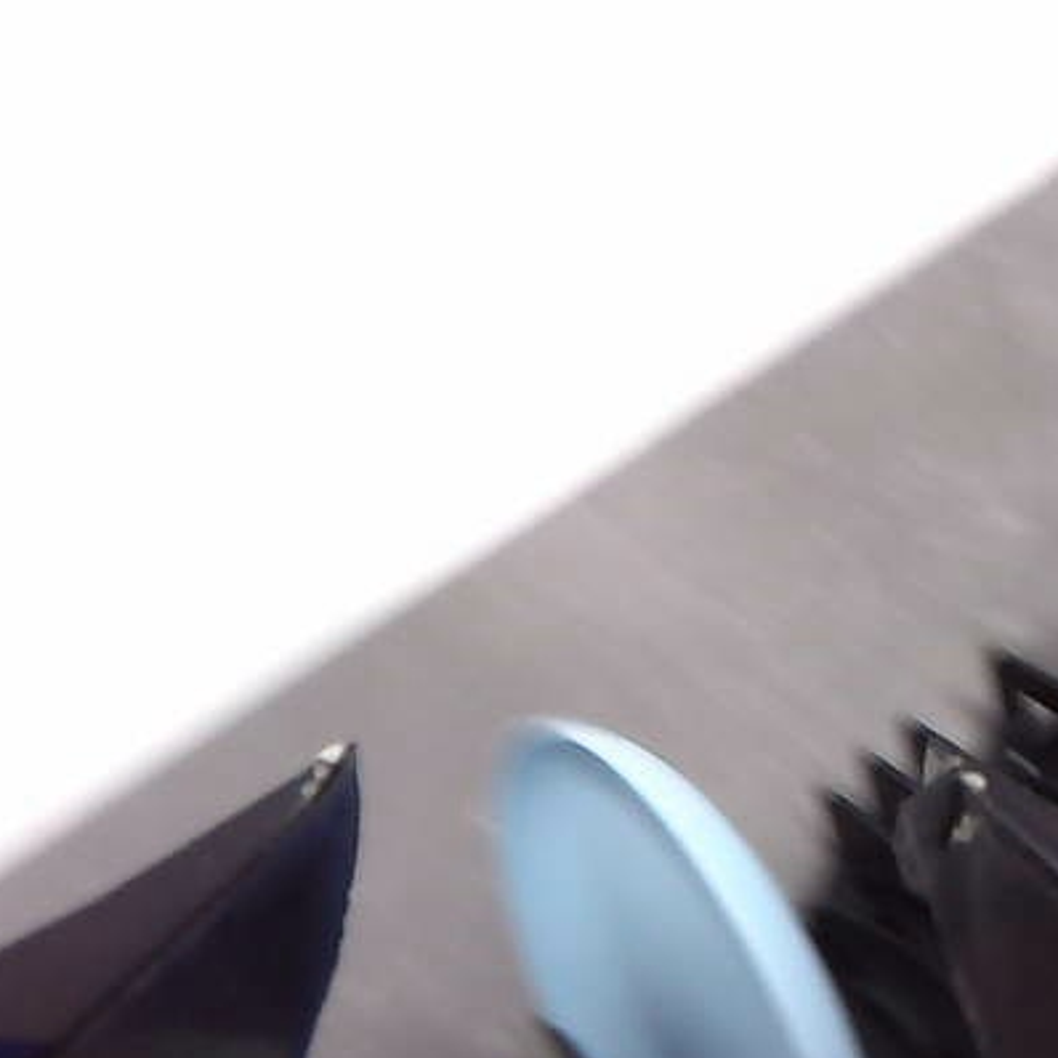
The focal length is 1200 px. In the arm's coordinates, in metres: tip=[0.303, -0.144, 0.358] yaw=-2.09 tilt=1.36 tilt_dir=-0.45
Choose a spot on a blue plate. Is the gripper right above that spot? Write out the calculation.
Blue plate: at (673, 968)
Going straight down, the gripper lands: below the picture
Gap right in the picture ≈ -0.067 m
Gap up in the picture ≈ 0.170 m
Picture right, in the arm's axes = (cos(yaw), sin(yaw)) = (cos(-2.09), sin(-2.09)) = (-0.496, -0.868)
Picture up, in the arm's axes = (-sin(yaw), cos(yaw)) = (0.868, -0.496)
Move = gap right · picture right + gap up · picture up = -0.067 · (-0.496, -0.868) + 0.170 · (0.868, -0.496) = (0.181, -0.026) m
Goal = tip + move = (0.303, -0.144) + (0.181, -0.026) = (0.484, -0.170) m
Distance to move = √(0.181² + (-0.026)²) = 0.183 m
Lined up (within 0.02 m)? 0.183 ≥ 0.02, so no
